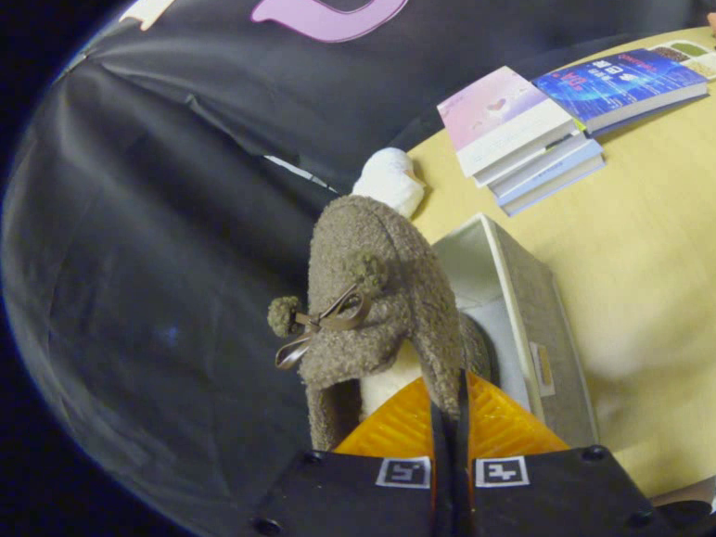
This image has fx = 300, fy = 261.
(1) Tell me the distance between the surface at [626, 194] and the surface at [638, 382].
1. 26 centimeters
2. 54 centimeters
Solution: 1. 26 centimeters
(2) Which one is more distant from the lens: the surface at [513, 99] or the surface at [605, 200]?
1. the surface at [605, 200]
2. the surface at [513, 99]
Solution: 2. the surface at [513, 99]
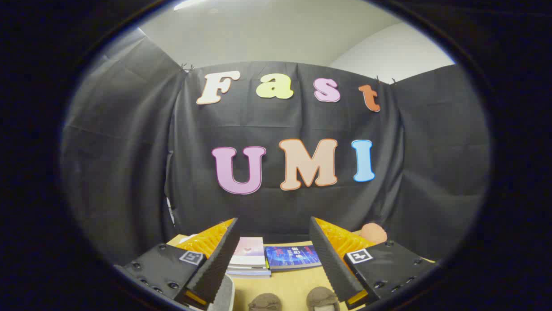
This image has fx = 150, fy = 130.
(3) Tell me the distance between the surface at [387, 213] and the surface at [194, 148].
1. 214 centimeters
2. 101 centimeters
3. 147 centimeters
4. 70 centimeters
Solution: 3. 147 centimeters
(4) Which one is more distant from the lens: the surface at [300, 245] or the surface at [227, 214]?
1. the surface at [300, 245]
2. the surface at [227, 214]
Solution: 2. the surface at [227, 214]
